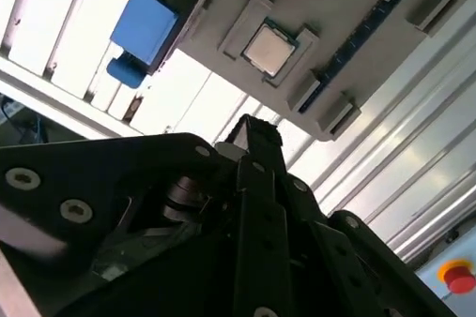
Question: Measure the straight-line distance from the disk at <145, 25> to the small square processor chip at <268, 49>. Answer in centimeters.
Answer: about 16.3 cm

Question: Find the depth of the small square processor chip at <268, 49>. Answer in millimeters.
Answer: about 305 mm

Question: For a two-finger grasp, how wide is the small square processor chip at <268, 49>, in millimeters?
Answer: about 33 mm

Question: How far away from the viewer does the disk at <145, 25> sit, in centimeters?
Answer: about 15.9 cm

